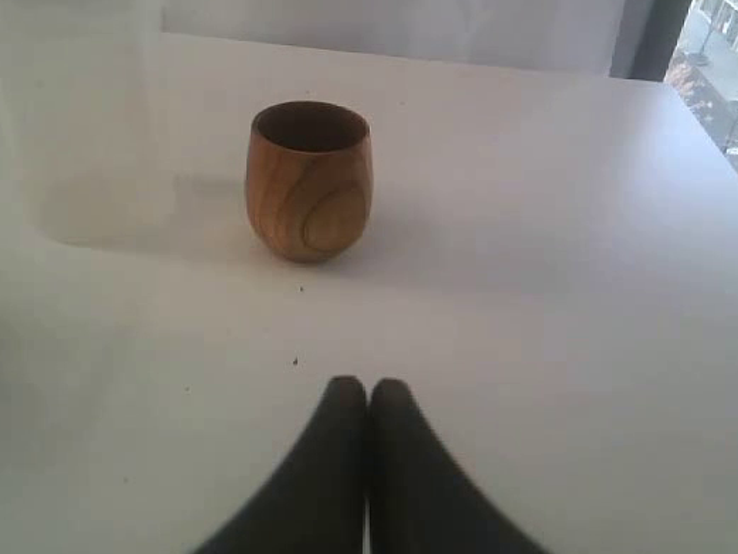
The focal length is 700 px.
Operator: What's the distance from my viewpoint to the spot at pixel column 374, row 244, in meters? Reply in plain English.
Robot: The camera is separated from the spot at pixel column 374, row 244 by 0.453 m.
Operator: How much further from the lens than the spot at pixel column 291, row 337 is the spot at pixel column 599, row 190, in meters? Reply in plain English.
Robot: Subtracting the depth of the spot at pixel column 291, row 337 from that of the spot at pixel column 599, row 190 gives 0.159 m.
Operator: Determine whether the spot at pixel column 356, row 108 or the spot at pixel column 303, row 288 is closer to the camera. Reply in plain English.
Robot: Comparing the spot at pixel column 356, row 108 with the spot at pixel column 303, row 288, the nearer to the camera is the spot at pixel column 303, row 288.
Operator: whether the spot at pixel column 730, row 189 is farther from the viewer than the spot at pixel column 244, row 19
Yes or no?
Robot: no
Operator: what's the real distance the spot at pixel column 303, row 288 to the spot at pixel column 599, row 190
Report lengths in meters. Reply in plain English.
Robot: A string stretched from the spot at pixel column 303, row 288 to the spot at pixel column 599, row 190 would measure 0.258 m.
